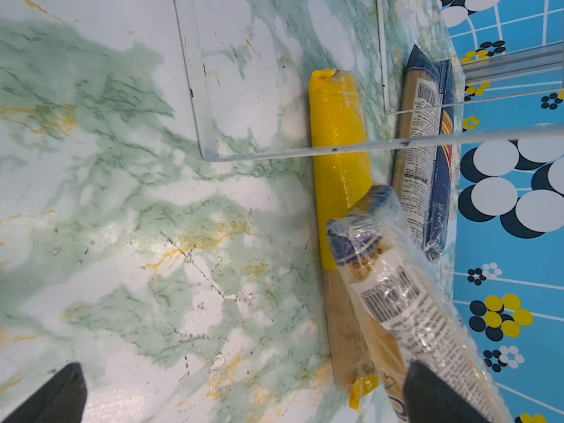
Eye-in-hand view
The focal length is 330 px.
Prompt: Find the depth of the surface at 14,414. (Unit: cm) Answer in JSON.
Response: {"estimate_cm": 6.5}

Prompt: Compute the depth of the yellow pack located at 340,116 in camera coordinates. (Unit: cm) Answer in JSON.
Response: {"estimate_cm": 25.3}

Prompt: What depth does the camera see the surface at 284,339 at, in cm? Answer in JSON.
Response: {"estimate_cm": 25.5}

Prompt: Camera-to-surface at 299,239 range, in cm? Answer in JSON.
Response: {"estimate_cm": 26.5}

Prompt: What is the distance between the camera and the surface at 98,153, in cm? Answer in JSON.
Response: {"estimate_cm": 13.5}

